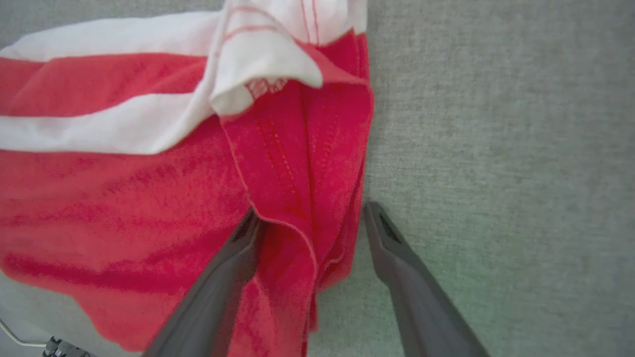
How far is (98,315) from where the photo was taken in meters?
0.133

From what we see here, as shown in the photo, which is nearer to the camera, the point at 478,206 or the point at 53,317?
the point at 478,206

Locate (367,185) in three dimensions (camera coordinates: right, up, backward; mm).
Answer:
(20, -3, -95)

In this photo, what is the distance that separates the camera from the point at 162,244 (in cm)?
11.6

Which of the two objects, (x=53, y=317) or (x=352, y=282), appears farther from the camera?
(x=53, y=317)

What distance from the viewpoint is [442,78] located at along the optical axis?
0.088m

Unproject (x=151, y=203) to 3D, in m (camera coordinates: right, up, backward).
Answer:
(-0.079, -0.012, -0.115)

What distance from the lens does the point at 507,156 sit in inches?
3.32

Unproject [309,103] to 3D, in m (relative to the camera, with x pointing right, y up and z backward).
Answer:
(-0.002, 0.028, -0.091)

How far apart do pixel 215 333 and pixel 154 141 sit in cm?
8.2

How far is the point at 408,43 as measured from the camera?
0.090 metres

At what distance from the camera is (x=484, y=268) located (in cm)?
8.8

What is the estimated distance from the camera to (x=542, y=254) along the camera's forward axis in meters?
0.084

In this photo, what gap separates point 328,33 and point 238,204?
74 millimetres

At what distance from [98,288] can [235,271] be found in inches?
4.29

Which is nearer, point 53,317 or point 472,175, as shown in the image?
point 472,175

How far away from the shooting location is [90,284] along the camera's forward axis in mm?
127

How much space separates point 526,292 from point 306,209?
3.36 inches

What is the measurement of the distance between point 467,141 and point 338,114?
0.047 meters

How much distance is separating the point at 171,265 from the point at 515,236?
0.475 ft

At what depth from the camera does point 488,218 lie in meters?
0.087
